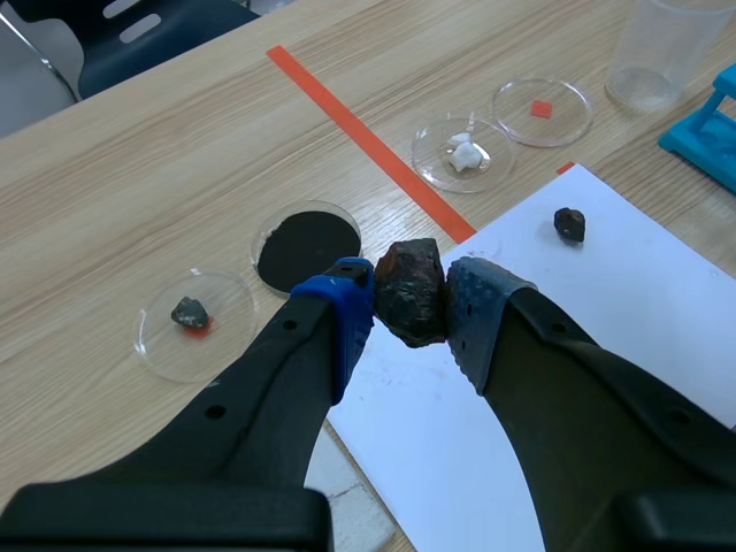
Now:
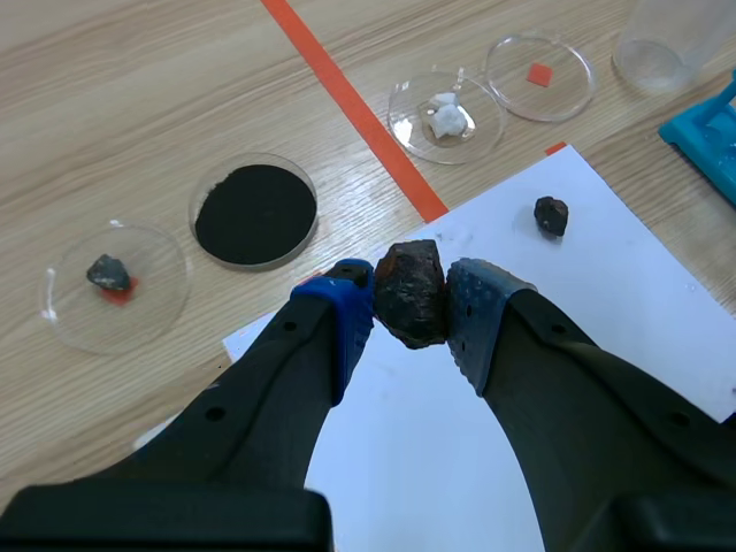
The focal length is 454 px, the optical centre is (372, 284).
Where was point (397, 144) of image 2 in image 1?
[423, 181]
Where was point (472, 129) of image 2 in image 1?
[487, 161]
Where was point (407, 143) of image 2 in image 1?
[432, 178]
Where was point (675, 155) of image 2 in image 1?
[677, 161]
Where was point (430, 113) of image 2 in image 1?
[449, 152]
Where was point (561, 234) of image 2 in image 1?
[581, 239]
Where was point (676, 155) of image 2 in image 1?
[678, 160]
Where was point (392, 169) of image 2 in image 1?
[422, 202]
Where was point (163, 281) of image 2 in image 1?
[235, 316]
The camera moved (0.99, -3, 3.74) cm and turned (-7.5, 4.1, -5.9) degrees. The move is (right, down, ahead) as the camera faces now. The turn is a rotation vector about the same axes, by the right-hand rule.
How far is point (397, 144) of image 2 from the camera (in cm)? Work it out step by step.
Match in image 1: (423, 181)
Lens distortion: small
With the camera's turn undone = (423, 181) rotated by (7.5, -4.1, 5.9) degrees = (405, 122)
Shift in y = 122 - 144 = -22 px
Pixels from centre = 122 - 284 = -162 px
Depth = (focal length * move down - pixels from centre * move ahead) / shift = (454 * (-3) - (-162) * 3.74) / (-22) = (-1362 - (-605.88)) / (-22) = -756.12 / (-22) = 34.4 cm
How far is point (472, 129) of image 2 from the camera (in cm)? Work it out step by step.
Match in image 1: (487, 161)
Lens distortion: small
With the camera's turn undone = (487, 161) rotated by (7.5, -4.1, 5.9) degrees = (473, 109)
Shift in y = 109 - 129 = -20 px
Pixels from centre = 109 - 284 = -175 px
Depth = (focal length * move down - pixels from centre * move ahead) / shift = (454 * (-3) - (-175) * 3.74) / (-20) = (-1362 - (-654.5)) / (-20) = -707.5 / (-20) = 35.4 cm
